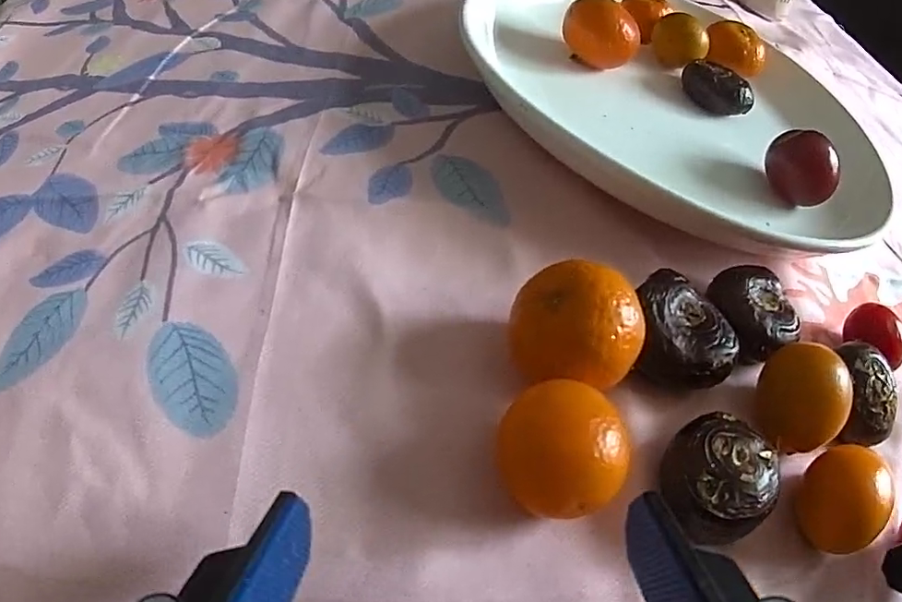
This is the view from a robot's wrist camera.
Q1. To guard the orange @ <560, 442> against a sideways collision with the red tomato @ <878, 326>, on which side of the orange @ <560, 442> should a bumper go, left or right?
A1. Right.

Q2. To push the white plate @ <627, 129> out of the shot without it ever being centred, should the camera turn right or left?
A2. Left.

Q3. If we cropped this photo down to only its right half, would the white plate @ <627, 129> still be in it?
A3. Yes.

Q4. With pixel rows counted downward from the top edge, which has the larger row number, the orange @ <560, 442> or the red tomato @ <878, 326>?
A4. The orange.

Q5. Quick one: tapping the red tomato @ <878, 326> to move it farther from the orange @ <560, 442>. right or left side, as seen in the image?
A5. Left.

